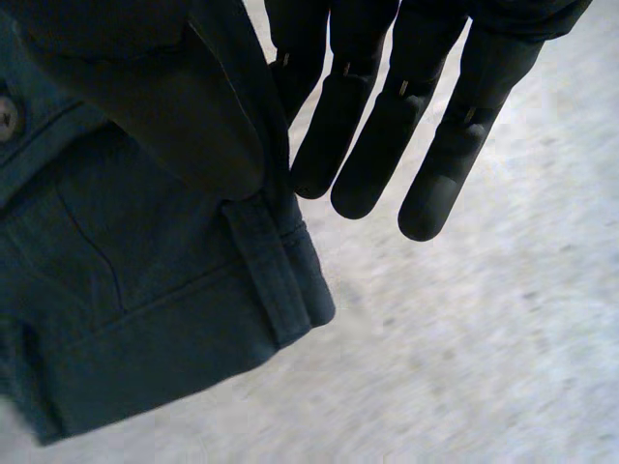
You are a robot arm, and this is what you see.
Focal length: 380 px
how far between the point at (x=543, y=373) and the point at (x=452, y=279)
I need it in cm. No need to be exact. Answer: 21
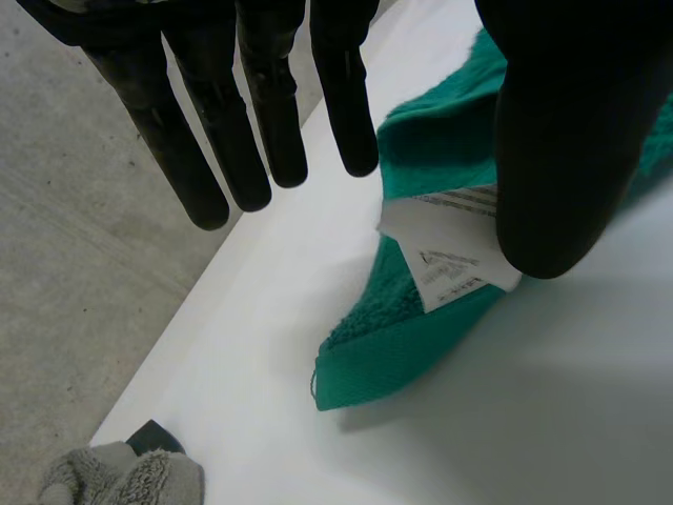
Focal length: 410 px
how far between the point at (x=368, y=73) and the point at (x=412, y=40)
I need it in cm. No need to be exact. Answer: 9
